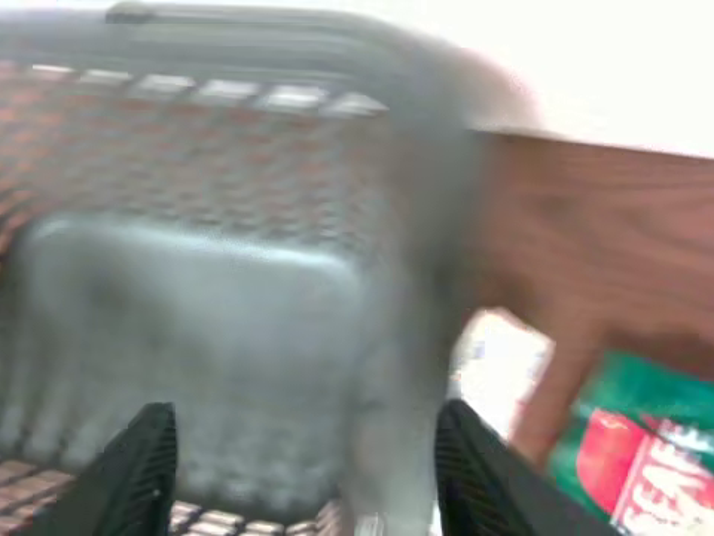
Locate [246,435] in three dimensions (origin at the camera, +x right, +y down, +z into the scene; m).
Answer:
(-0.094, 0.140, 0.398)

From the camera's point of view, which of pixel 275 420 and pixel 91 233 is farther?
pixel 91 233

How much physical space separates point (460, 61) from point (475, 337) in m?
0.236

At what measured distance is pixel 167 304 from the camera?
43.2cm

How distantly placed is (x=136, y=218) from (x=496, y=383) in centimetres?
35.0

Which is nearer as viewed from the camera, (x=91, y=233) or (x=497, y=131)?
(x=91, y=233)

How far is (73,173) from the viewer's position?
0.384 m

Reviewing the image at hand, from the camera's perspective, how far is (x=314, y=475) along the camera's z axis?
15.30 inches

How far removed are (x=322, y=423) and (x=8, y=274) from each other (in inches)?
13.37

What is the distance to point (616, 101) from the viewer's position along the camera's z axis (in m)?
0.438

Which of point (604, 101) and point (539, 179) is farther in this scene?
point (539, 179)

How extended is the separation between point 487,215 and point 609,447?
0.220 metres

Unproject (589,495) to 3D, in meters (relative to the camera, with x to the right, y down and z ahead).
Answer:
(0.174, 0.171, 0.378)

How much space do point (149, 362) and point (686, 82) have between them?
1.645 feet

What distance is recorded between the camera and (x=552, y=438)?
16.50 inches

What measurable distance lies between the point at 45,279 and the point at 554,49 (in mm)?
495

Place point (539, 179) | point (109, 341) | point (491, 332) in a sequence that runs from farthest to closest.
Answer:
point (539, 179) → point (109, 341) → point (491, 332)

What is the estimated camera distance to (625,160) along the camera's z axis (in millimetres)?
488

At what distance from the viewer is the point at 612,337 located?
441 mm

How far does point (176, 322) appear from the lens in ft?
1.403

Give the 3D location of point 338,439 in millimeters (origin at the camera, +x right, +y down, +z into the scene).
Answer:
(-16, 141, 396)

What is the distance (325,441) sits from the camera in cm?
39.5

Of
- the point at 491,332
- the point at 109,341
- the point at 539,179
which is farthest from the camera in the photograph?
the point at 539,179
